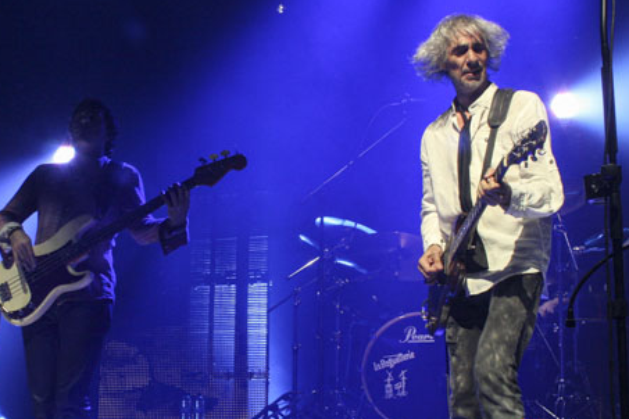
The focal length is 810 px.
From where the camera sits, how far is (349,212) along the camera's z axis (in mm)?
8167

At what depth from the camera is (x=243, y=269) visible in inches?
272

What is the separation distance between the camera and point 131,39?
7.63 m

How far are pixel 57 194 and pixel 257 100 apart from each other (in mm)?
4123

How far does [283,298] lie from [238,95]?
2.07 meters

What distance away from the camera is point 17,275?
3.95 meters

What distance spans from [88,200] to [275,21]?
417 cm

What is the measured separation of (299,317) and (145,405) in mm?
2203

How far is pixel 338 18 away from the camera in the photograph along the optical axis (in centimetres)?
778

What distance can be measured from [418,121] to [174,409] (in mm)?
3706

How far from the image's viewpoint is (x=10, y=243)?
408 cm

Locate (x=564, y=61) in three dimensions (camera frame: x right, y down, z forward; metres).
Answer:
(2.37, -1.40, 7.84)

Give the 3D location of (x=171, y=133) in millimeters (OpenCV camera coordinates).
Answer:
(-1395, -739, 7806)

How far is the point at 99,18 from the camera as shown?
7.48 meters

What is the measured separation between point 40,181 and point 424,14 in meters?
4.46

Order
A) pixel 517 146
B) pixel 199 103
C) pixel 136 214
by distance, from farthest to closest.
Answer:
1. pixel 199 103
2. pixel 136 214
3. pixel 517 146

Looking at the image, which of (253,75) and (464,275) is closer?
(464,275)

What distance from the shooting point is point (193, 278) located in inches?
269

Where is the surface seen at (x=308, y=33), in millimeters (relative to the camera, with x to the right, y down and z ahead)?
(-56, -1701, 7847)

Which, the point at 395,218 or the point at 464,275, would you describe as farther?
the point at 395,218

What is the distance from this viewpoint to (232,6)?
7.73m

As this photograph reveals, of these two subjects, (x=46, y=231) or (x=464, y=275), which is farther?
(x=46, y=231)

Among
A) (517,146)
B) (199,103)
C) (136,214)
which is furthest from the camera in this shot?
(199,103)
